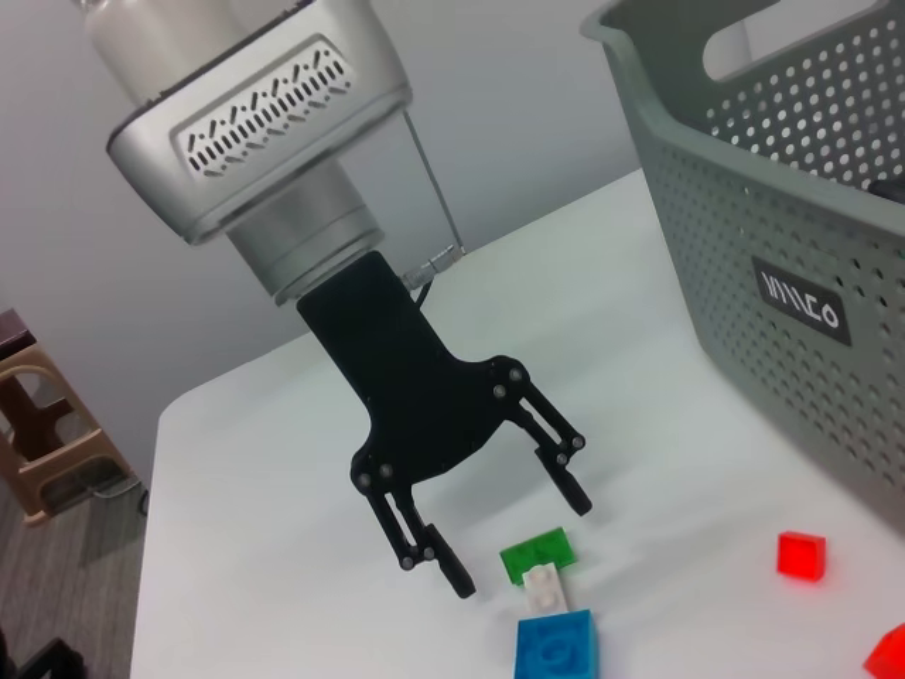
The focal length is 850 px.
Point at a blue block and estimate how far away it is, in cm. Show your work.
Position in the image: (557, 644)
Opposite edges: (516, 645), (597, 645)
Size in pixels = 597 - 516 = 81 px
Real size ~ 3.4 cm
Depth = focal length * real size / size in pixels = 850 * 3.4 / 81 = 35.7 cm
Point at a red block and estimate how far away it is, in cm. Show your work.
Position in the image: (802, 552)
Opposite edges: (801, 534), (801, 577)
Size in pixels = 577 - 534 = 43 px
Real size ~ 1.7 cm
Depth = focal length * real size / size in pixels = 850 * 1.7 / 43 = 33.6 cm
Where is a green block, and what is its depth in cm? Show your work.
Position in the image: (552, 548)
Opposite edges: (507, 569), (569, 544)
Size in pixels = sqrt((569 - 507)**2 + (569 - 544)**2) = 67 px
Real size ~ 3.1 cm
Depth = focal length * real size / size in pixels = 850 * 3.1 / 67 = 39.3 cm
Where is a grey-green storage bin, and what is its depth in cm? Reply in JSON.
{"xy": [761, 159], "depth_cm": 29.5}
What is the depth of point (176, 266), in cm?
76.9
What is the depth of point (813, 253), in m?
0.29
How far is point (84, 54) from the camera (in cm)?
67.4
